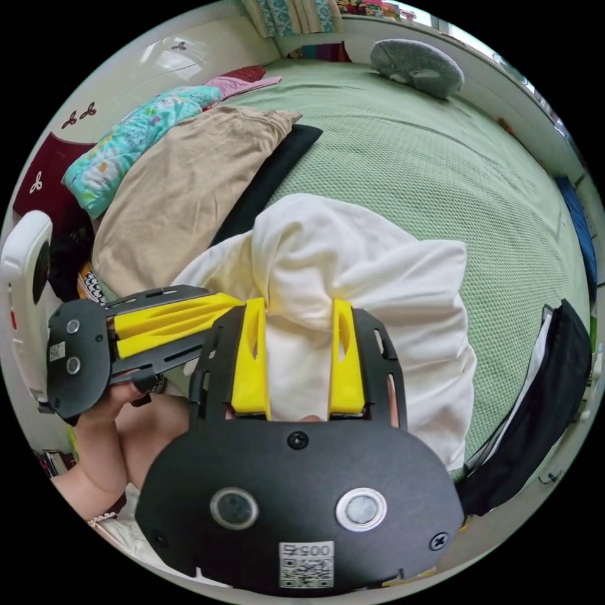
How far is the spot at (171, 241) from the spot at (286, 174) (m)? 0.219 meters
How far off is the spot at (443, 216) from whoever took this picture (m)? 0.213 meters
How far does the camera sit from the spot at (415, 358) (m)? 0.187 meters
Is it the case that the spot at (286, 174) is closer to the camera than the spot at (446, 332)? Nope
Which is at a greater distance from the camera, the spot at (280, 430) or the spot at (164, 226)? The spot at (164, 226)
Estimate how far the spot at (164, 226) lies from the spot at (415, 358) in the physical scene. [m] 0.392 meters
Find the distance between the spot at (446, 332) and the spot at (443, 216). [m] 0.192 meters
